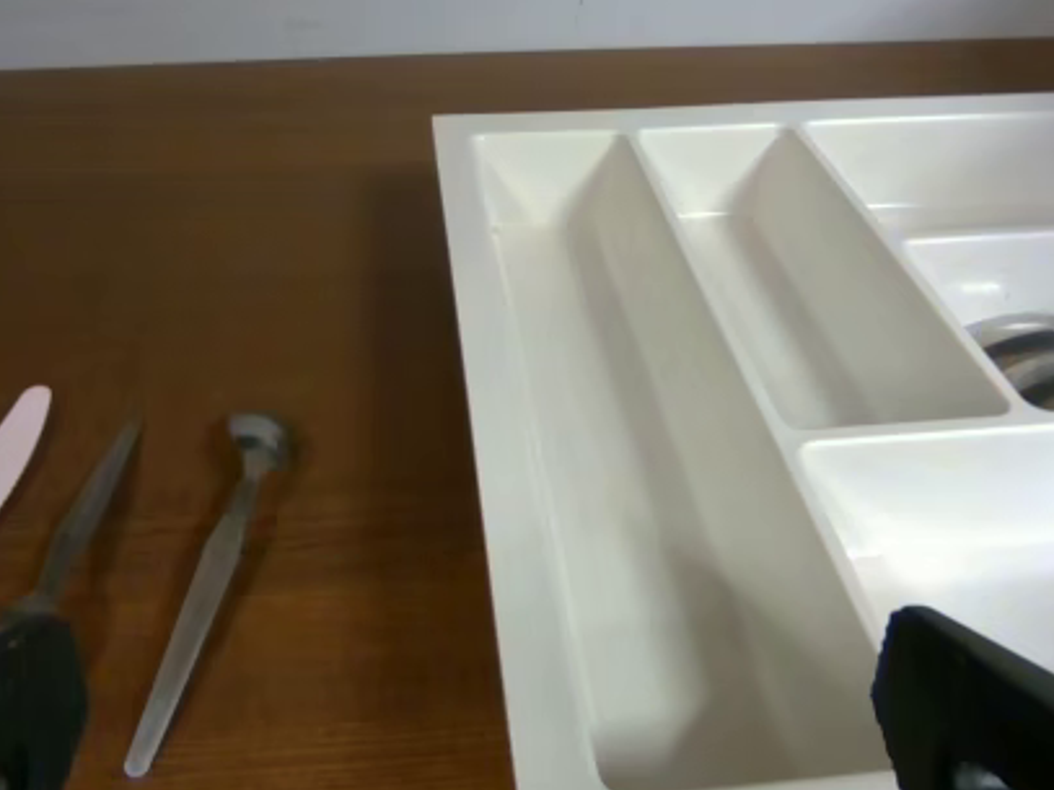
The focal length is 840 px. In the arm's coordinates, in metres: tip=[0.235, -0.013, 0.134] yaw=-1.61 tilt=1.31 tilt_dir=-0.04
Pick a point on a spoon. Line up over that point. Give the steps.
Spoon: at (1016, 335)
Spot straight below the gripper: below the image
Offset right in the image ≈ 0.223 m
Offset up in the image ≈ 0.224 m
Image right, in the arm's axes = (cos(yaw), sin(yaw)) = (cos(-1.61), sin(-1.61)) = (-0.039, -0.999)
Image up, in the arm's axes = (-sin(yaw), cos(yaw)) = (0.999, -0.039)
Move = offset right × image right + offset up × image up = 0.223 × (-0.039, -0.999) + 0.224 × (0.999, -0.039) = (0.215, -0.232) m
Goal = tip + move = (0.235, -0.013) + (0.215, -0.232) = (0.450, -0.245) m
Distance to move = √(0.215² + (-0.232)²) = 0.316 m
Lined up before the move (within 0.02 m)? 0.316 ≥ 0.02, so no
